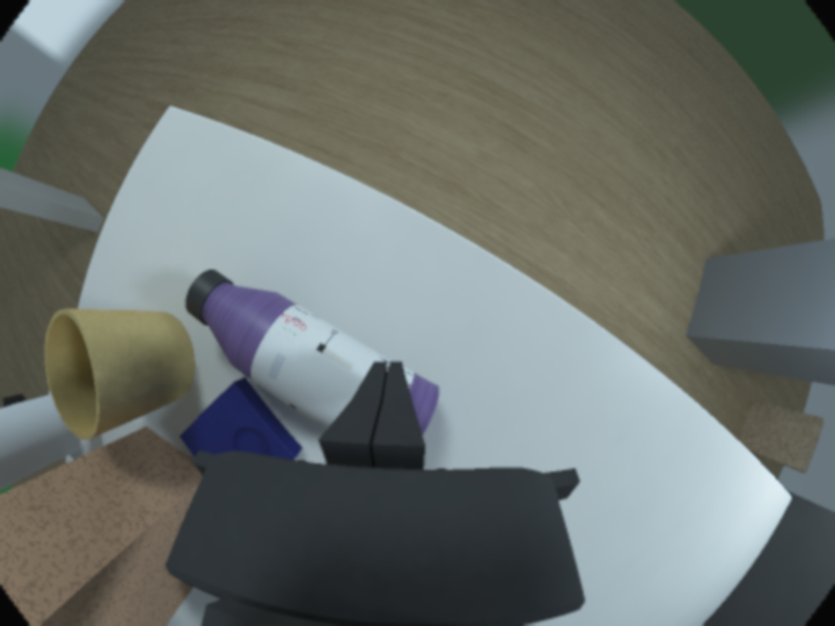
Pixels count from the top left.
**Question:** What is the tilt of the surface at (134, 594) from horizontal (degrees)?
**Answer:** 90

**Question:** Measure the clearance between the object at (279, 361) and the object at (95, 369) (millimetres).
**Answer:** 27

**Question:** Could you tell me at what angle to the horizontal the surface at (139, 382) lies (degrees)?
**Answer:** 89

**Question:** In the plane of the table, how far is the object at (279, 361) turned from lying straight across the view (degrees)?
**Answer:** 30

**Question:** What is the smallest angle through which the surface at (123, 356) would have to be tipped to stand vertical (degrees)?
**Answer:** 0

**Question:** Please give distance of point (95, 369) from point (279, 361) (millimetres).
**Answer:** 95

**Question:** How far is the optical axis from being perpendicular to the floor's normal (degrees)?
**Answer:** 87

